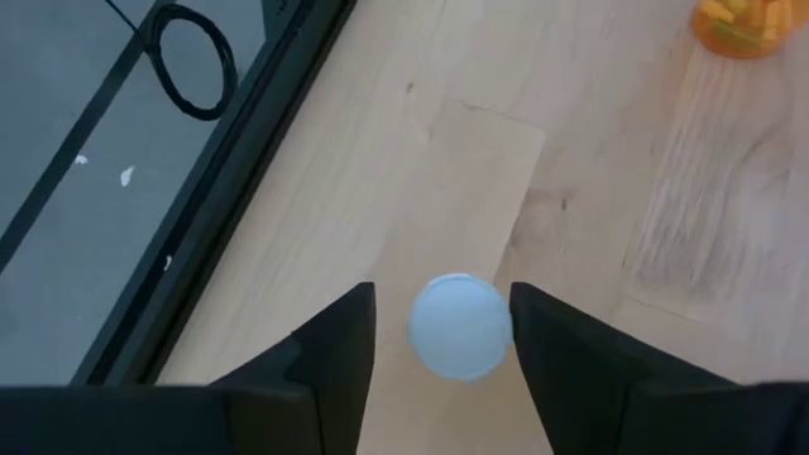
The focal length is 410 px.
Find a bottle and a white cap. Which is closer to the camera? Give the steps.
Bottle: at (742, 27), depth: about 16.7 cm
White cap: at (459, 327), depth: about 10.2 cm
Depths: 10.2 < 16.7
Answer: white cap
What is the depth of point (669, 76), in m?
0.177
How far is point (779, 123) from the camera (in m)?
0.167
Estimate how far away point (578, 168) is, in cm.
17.1
